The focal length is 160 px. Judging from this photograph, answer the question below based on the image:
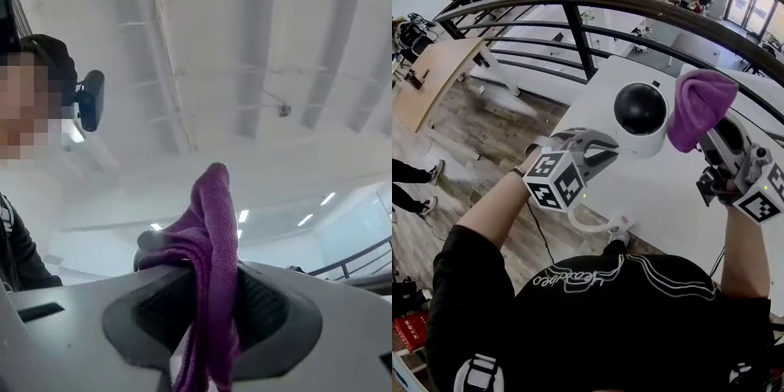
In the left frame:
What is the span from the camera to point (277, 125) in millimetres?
2913

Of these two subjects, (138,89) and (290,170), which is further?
(290,170)

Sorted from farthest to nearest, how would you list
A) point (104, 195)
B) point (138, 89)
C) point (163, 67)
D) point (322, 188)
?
point (104, 195)
point (322, 188)
point (138, 89)
point (163, 67)

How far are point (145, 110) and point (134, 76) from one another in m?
0.575

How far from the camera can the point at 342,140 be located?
112.72 inches

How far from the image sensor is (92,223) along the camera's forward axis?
2828 mm

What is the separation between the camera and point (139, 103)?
226.6cm

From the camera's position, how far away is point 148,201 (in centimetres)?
286.8

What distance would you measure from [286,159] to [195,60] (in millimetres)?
2439

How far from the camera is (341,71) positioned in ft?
5.909

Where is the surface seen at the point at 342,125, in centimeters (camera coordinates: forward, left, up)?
(288.2, -372.4, 179.2)

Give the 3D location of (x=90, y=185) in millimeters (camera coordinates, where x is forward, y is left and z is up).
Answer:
(3232, 2296, 200)

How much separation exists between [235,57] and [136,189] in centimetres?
279.1

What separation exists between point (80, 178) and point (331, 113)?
6000 mm

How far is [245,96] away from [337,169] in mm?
2494

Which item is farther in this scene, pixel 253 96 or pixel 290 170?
pixel 290 170

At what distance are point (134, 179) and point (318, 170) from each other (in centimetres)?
372.9

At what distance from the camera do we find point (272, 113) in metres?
2.656

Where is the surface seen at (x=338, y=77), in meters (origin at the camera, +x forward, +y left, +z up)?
(1.921, -2.725, 2.287)

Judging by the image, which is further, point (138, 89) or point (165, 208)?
point (165, 208)

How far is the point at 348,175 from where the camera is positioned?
8.265 ft

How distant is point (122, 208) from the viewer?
2.873m

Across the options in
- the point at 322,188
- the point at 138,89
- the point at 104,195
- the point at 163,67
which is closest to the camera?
the point at 163,67
